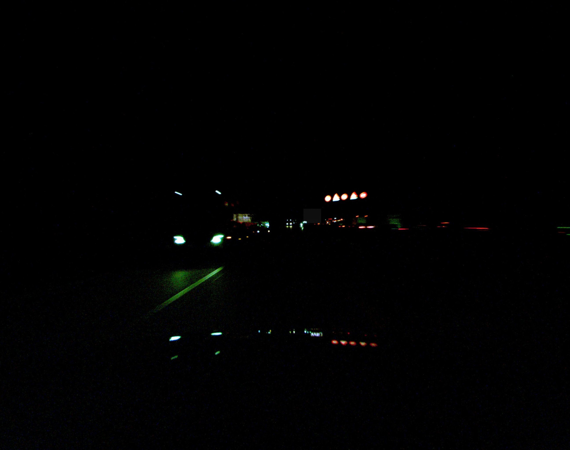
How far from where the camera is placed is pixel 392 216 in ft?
96.2

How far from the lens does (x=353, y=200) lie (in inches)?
1698

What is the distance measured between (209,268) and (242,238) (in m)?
5.08

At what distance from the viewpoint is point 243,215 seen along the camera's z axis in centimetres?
1326

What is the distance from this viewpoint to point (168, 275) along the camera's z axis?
7.02 meters

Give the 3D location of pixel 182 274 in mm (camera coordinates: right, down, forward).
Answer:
(-3695, 1682, 7159)

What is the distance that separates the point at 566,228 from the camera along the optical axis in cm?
558

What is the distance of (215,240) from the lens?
948 centimetres

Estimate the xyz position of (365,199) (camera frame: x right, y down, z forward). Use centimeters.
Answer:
(1703, -596, 4310)

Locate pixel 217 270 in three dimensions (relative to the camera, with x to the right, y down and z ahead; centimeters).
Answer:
(-263, 164, 767)

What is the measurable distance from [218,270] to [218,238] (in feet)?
8.02

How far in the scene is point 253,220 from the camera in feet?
54.7

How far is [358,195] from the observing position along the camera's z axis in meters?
42.6

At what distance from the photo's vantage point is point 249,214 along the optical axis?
1525cm

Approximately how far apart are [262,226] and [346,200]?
2749 cm

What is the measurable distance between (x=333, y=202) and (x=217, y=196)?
36794 mm
